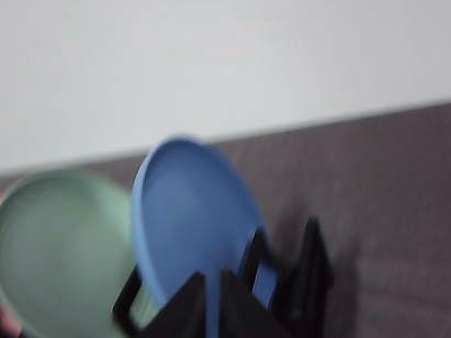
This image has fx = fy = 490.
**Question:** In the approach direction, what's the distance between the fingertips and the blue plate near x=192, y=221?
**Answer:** roughly 29.4cm

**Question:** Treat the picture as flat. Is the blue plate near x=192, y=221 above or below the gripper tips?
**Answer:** above

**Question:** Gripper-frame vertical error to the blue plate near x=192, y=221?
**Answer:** 13.2cm down

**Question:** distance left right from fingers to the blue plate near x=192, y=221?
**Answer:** 1.7cm left

